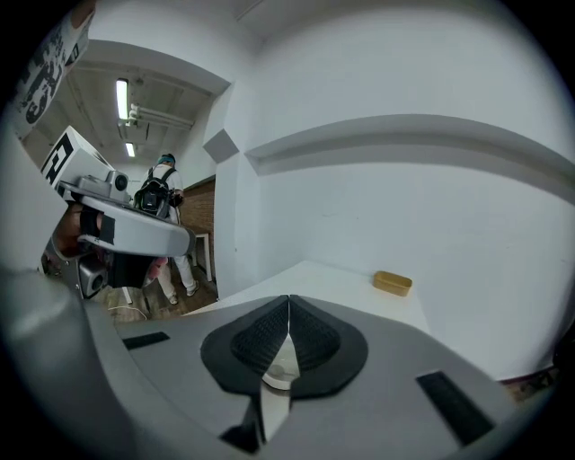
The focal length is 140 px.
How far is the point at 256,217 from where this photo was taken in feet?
3.697

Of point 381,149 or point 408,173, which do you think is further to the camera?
point 381,149

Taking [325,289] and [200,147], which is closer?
[325,289]

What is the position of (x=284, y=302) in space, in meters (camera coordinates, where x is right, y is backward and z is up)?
(-0.004, -0.102, -0.061)

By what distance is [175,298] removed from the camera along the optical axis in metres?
1.248

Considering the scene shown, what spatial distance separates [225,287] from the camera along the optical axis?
1185 millimetres

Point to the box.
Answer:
(393, 283)

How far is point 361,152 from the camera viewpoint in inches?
24.74

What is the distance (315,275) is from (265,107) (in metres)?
1.185

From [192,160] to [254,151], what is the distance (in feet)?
6.171

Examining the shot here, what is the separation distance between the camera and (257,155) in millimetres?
1019

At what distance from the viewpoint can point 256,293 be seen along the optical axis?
46.6 cm

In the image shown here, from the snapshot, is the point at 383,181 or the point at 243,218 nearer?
the point at 383,181

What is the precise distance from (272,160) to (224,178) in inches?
18.23

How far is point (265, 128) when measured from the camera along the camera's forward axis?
2.653 feet

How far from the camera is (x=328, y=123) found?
56.1 cm

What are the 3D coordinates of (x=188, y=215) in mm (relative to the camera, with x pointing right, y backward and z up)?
(-2124, -2467, 263)

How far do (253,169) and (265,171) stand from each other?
10.2cm
